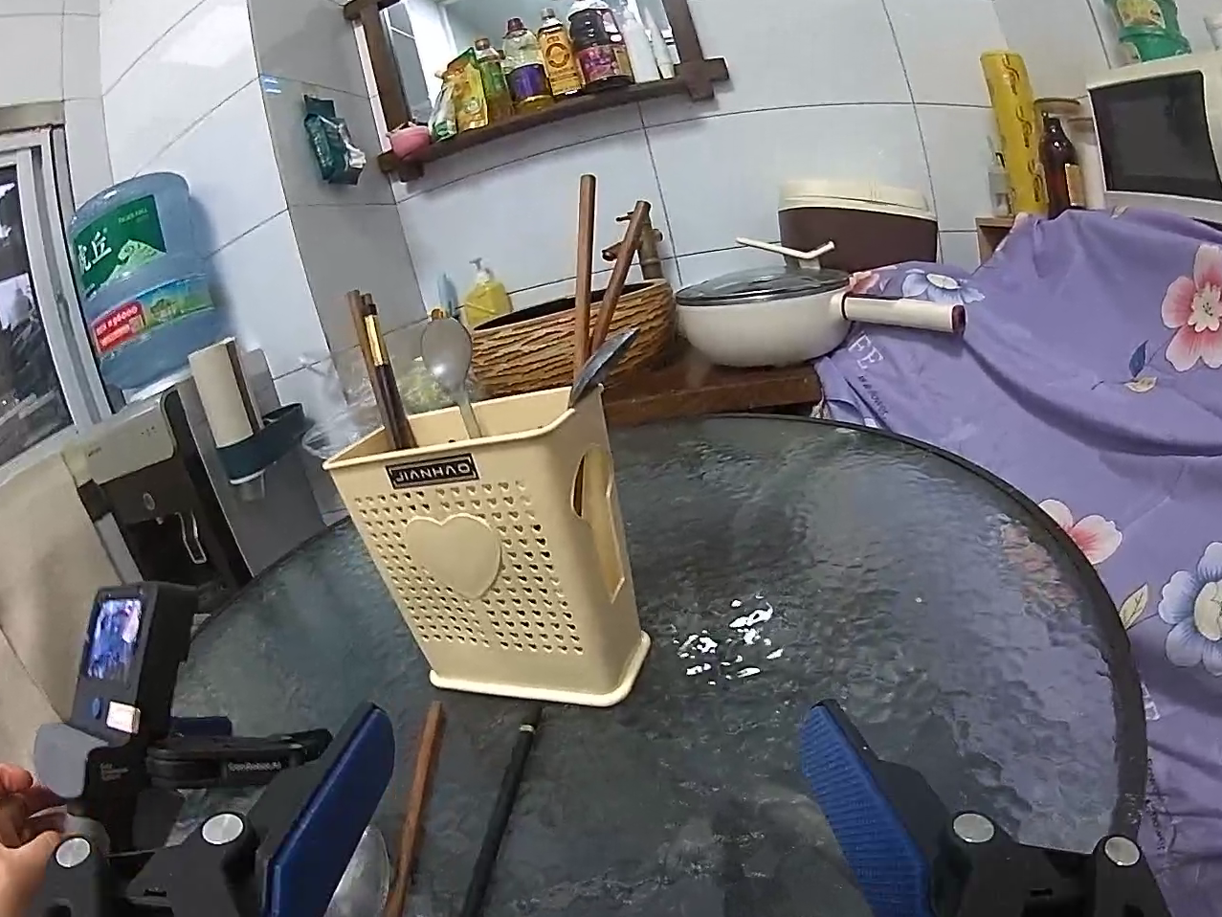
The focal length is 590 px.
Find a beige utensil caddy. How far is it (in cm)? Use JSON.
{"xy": [497, 543], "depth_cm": 27.4}
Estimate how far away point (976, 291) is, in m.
0.660
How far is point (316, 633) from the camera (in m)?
0.461
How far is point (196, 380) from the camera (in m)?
0.780
